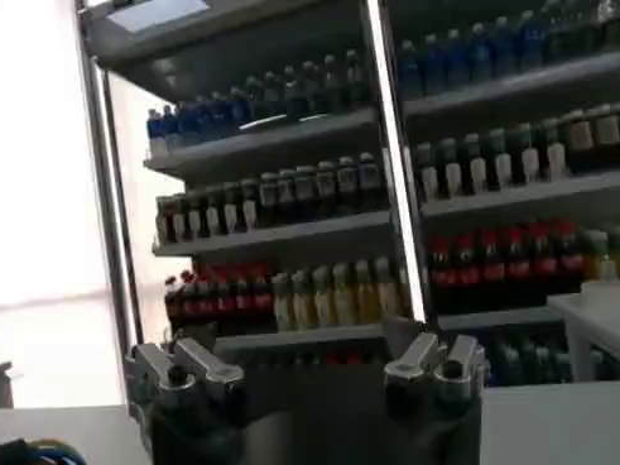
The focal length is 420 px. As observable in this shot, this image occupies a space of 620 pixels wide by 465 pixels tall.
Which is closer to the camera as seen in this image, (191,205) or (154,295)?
(191,205)

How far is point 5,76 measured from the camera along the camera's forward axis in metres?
2.517

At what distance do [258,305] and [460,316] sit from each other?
0.660 metres

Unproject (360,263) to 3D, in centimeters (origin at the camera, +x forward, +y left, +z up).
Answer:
(141.1, -16.7, -10.4)

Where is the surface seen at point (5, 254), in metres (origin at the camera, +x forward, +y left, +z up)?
(2.547, 1.933, -0.139)

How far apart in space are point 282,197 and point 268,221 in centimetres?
10.2

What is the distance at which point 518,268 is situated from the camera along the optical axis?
126.9cm

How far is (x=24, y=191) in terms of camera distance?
250.1 centimetres

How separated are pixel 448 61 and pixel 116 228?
1.865 metres

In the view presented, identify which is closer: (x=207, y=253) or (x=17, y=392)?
(x=207, y=253)

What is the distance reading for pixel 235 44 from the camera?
1.540m

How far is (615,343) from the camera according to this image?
0.754 meters

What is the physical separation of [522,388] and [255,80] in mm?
1335

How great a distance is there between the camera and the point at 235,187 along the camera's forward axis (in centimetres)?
153.1

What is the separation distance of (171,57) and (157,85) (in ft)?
0.744

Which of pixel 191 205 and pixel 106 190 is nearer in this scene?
pixel 191 205

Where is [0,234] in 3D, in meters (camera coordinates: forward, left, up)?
(2.557, 1.973, -0.011)

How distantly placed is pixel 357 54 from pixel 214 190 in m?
0.701

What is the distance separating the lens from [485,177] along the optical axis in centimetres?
132.8

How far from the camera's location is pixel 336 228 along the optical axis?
1.398 metres

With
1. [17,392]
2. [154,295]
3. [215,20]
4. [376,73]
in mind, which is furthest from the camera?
[17,392]

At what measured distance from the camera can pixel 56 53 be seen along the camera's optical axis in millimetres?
2415

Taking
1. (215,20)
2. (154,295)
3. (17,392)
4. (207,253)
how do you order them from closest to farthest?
(215,20) → (207,253) → (154,295) → (17,392)
